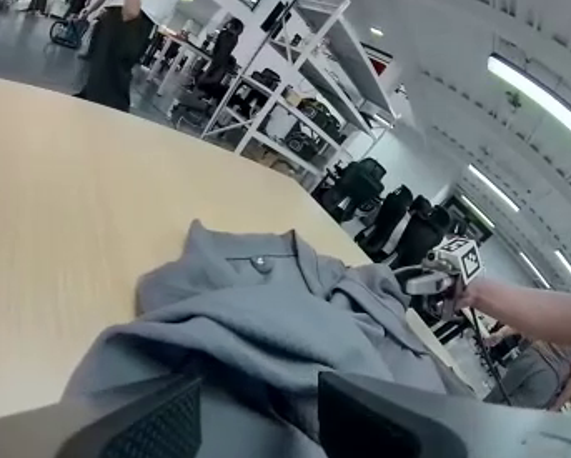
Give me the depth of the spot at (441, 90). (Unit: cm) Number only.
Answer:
343.6
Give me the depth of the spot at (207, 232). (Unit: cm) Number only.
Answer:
25.0
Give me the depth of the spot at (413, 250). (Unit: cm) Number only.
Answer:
189.6
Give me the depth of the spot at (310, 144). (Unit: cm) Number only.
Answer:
297.2
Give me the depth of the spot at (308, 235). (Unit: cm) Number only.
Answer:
54.0
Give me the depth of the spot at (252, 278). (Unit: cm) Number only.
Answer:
26.9
